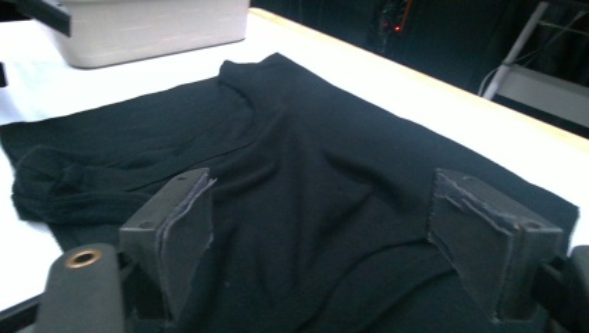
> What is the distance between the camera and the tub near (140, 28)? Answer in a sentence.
The camera sees the tub near (140, 28) at a depth of 351 mm.
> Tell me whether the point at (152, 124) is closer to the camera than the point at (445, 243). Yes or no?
no
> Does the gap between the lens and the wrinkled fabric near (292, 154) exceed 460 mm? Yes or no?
no
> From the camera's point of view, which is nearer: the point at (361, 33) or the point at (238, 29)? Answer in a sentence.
Measured from the camera, the closer of the point at (361, 33) and the point at (238, 29) is the point at (238, 29).
